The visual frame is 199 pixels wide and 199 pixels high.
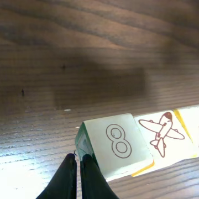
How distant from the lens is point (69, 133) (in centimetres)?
15.1

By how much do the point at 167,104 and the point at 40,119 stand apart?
5.31 inches

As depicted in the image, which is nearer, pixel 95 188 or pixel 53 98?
pixel 95 188

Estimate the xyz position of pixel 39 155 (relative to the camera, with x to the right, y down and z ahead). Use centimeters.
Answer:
(-4.8, 4.5, 14.0)

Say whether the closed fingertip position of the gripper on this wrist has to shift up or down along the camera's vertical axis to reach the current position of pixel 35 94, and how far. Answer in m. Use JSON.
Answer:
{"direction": "up", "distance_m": 0.038}

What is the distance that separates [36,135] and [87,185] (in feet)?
0.29

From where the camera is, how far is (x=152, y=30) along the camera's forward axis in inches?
7.39

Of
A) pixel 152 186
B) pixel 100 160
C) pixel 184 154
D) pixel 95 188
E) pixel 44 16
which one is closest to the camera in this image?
pixel 95 188

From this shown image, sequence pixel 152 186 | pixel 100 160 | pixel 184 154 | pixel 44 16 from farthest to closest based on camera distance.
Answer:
pixel 152 186, pixel 44 16, pixel 184 154, pixel 100 160

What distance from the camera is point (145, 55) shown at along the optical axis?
18.4cm

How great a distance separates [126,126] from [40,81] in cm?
7.7

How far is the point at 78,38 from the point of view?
150 mm

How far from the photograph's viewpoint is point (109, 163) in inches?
3.40

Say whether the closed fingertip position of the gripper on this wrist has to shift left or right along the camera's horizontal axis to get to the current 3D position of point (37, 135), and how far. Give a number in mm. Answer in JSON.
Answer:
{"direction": "left", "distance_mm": 38}

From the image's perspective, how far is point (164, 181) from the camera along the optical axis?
20.7 centimetres

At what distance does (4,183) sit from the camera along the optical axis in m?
0.13

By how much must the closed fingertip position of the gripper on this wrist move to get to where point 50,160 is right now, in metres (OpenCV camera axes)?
(-0.029, 0.016, 0.050)

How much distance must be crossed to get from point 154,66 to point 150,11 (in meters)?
0.06

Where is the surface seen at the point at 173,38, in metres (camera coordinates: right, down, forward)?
(0.078, -0.065, 0.201)

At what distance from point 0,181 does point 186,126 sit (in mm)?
137

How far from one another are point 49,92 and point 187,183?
198 millimetres

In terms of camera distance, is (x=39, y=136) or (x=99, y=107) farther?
(x=99, y=107)

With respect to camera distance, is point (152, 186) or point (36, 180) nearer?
point (36, 180)

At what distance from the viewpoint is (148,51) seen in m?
0.19

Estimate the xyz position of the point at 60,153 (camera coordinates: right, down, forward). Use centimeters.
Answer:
(-3.3, 4.5, 14.8)

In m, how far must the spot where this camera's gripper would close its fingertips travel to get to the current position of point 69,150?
0.06

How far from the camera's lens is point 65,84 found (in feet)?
0.48
